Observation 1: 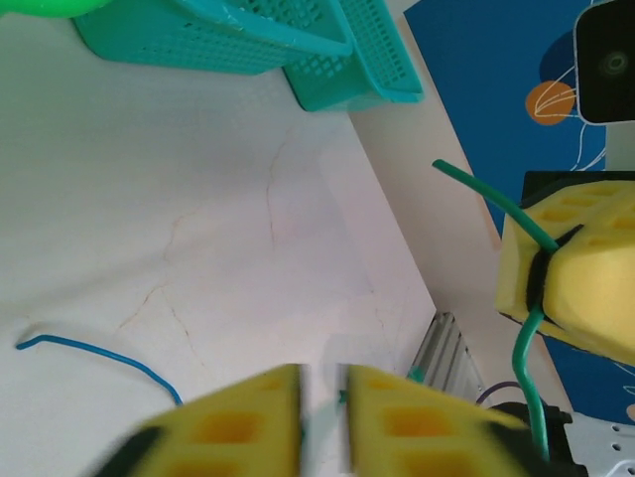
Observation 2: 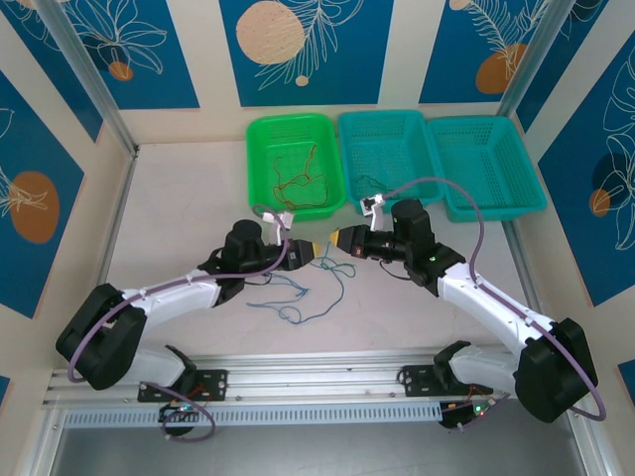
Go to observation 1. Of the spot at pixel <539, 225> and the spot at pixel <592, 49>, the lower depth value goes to the spot at pixel <539, 225>.
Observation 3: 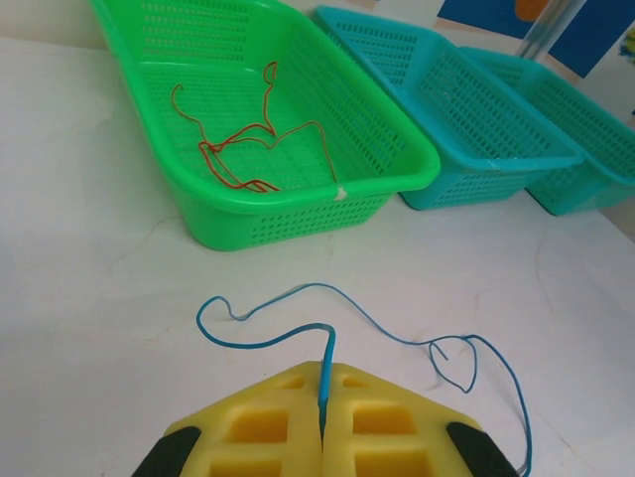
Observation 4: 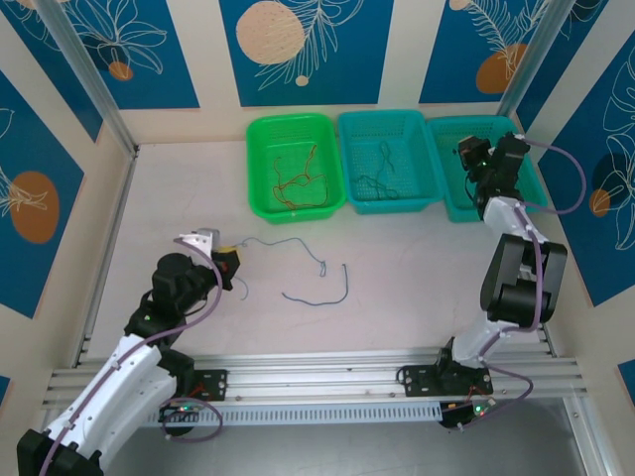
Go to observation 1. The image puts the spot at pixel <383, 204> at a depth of 60.5 centimetres.
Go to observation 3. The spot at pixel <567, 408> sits 35.2 centimetres from the camera.
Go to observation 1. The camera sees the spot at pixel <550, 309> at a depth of 9.2 centimetres.
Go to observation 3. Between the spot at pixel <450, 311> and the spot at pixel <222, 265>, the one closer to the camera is the spot at pixel <222, 265>.
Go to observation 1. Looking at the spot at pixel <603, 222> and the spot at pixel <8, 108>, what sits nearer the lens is the spot at pixel <603, 222>.
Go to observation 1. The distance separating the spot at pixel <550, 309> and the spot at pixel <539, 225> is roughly 3.0 centimetres.
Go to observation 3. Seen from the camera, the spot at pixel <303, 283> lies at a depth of 34.4 centimetres.
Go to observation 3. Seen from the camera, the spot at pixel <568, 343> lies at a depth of 41.1 centimetres.
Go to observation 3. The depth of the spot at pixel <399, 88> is 69.6 centimetres.
